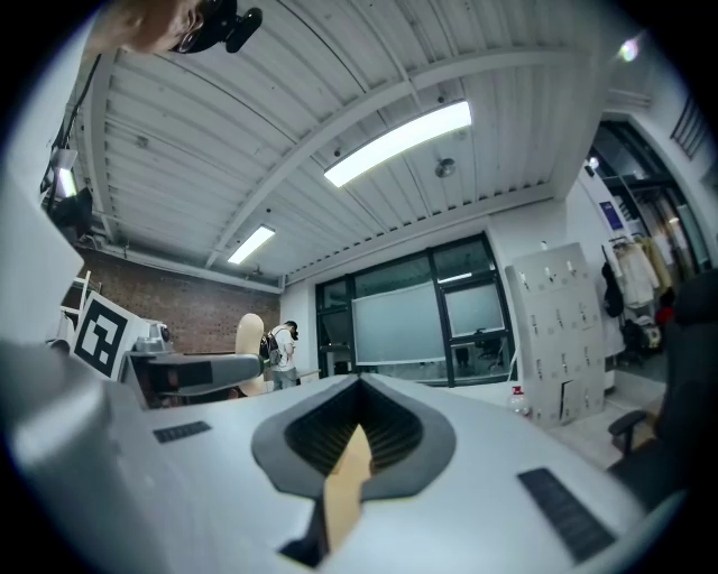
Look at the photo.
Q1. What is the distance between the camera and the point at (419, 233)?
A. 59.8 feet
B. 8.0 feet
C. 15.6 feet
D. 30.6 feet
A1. B

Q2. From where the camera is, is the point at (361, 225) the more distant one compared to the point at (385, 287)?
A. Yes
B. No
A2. B

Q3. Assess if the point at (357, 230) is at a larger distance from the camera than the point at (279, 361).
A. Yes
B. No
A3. A

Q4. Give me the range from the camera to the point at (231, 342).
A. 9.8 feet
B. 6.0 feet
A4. A

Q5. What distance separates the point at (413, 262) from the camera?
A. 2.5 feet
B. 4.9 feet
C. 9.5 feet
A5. C

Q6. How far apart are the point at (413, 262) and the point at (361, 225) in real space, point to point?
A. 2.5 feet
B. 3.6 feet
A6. B

